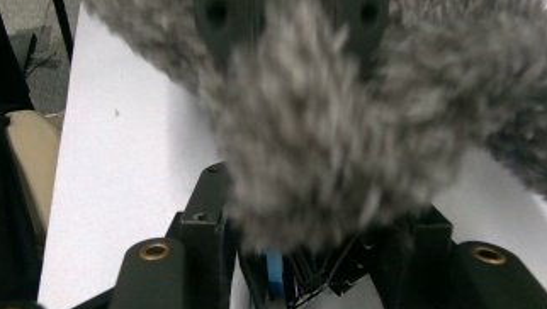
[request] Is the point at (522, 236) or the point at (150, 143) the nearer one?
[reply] the point at (522, 236)
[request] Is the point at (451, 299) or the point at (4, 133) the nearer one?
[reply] the point at (451, 299)
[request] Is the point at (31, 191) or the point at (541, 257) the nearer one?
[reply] the point at (541, 257)
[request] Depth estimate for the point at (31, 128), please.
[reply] 28.2 cm
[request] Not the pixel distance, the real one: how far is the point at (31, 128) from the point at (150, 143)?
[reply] 19.0 cm
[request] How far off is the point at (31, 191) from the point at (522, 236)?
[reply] 28.6 cm
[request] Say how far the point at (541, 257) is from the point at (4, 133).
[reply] 33.9 cm
